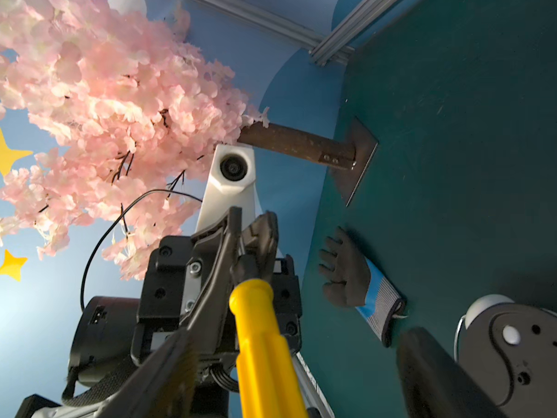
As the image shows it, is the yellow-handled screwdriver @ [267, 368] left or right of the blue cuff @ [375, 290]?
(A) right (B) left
(B)
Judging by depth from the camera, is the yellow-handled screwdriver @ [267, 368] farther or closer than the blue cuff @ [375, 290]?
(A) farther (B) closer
(B)
